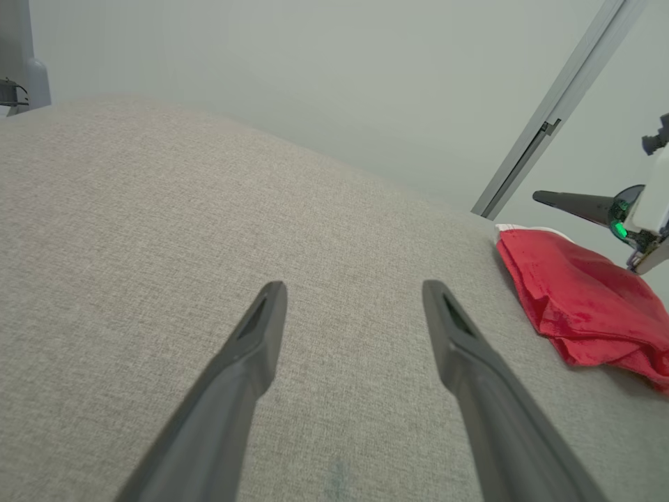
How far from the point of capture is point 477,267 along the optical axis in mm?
323

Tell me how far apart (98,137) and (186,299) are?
8.35 inches

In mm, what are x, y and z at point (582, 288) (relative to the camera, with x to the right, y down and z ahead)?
(213, 33, 279)

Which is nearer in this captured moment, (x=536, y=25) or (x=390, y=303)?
(x=390, y=303)

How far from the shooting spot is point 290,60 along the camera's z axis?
623 millimetres

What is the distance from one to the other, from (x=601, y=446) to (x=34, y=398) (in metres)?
0.311

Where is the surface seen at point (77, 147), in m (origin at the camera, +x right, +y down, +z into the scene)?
(-0.211, -0.085, 0.291)

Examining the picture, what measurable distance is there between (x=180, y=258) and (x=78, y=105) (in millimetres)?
270

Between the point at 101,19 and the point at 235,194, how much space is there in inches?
23.03

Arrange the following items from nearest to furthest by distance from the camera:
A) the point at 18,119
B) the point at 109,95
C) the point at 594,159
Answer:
the point at 18,119
the point at 109,95
the point at 594,159

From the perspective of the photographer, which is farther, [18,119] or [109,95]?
[109,95]

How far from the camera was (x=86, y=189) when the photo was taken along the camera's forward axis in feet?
0.818

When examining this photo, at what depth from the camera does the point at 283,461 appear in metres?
0.156

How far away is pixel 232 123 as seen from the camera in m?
0.444

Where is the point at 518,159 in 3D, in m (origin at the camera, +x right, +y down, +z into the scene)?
(0.388, -0.193, 0.691)

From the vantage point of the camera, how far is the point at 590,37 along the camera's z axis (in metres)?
0.547

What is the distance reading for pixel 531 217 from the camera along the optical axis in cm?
76.1

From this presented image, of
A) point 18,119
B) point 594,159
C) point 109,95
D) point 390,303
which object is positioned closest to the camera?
point 390,303

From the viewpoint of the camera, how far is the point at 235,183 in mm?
309

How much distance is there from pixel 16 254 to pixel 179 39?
0.584 meters

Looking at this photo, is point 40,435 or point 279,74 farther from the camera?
point 279,74

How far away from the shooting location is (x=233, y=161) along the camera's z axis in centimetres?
34.3

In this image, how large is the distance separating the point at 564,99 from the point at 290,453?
75.5 cm
